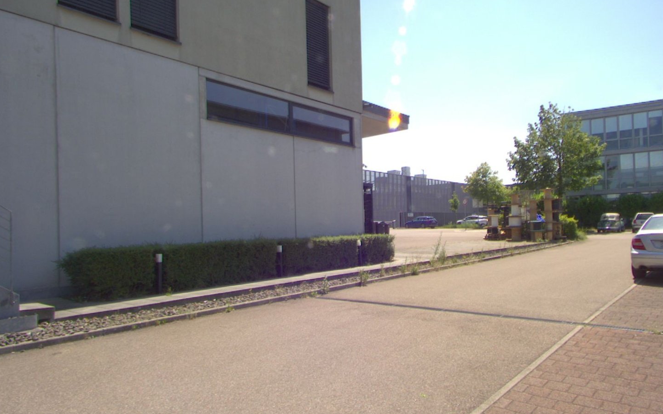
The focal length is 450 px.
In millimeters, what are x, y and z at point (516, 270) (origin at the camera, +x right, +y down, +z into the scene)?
(5377, 1765, 12670)

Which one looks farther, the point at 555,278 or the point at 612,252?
the point at 612,252

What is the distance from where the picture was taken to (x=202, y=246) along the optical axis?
371 inches

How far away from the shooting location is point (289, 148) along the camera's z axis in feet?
42.4

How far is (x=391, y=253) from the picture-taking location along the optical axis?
1416 centimetres

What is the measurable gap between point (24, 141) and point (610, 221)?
3612 cm

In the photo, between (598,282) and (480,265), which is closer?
(598,282)

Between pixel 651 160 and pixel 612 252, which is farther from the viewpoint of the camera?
pixel 651 160

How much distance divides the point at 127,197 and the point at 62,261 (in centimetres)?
172

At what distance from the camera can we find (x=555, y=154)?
35.1 metres

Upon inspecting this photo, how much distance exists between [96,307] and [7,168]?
297cm

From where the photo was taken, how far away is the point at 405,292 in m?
9.34

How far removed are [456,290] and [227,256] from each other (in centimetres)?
493

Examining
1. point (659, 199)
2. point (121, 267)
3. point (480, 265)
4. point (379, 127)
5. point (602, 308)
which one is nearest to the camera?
point (602, 308)

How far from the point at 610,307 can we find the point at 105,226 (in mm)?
9334

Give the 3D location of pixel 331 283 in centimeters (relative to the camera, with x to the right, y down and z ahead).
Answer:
(2, 169, 1036)

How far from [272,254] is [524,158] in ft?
101

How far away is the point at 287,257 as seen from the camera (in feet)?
36.4

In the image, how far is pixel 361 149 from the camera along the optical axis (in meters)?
15.2

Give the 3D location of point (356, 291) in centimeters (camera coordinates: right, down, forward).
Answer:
(55, 178, 985)

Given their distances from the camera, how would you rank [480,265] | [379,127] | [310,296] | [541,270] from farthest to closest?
[379,127] > [480,265] > [541,270] > [310,296]

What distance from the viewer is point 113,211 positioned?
943 cm

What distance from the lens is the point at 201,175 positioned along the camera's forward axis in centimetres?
1090
